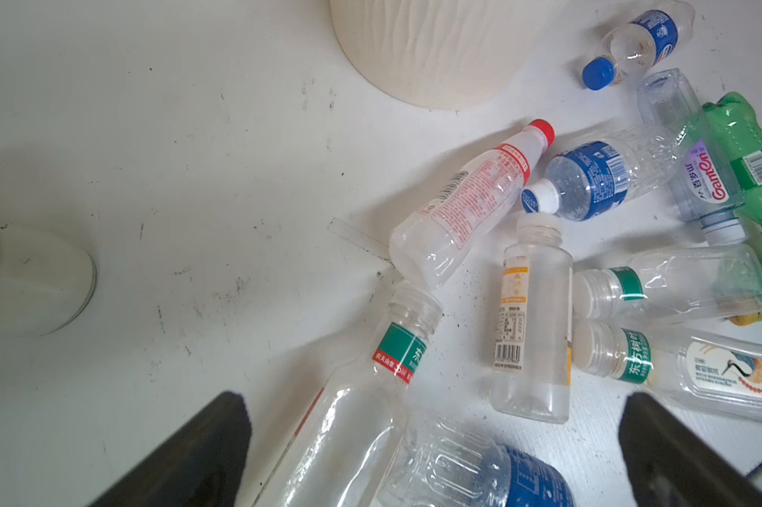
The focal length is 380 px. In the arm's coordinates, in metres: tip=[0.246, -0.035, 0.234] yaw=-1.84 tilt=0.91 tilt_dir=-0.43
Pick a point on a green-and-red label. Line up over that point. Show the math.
Green-and-red label: at (400, 351)
Where the gripper would land: (378, 397)
Error right in the picture ≈ 0.013 m
Error up in the picture ≈ 0.027 m
Picture right, in the arm's axes = (cos(yaw), sin(yaw)) = (cos(-1.84), sin(-1.84)) = (-0.266, -0.964)
Picture up, in the arm's axes = (-sin(yaw), cos(yaw)) = (0.964, -0.266)
Move = error right × picture right + error up × picture up = 0.013 × (-0.266, -0.964) + 0.027 × (0.964, -0.266) = (0.023, -0.020) m
Goal = tip + move = (0.246, -0.035) + (0.023, -0.020) = (0.269, -0.055) m
Distance to move = √(0.023² + (-0.020)²) = 0.030 m
Lined up before the move (within 0.02 m)? 0.030 ≥ 0.02, so no
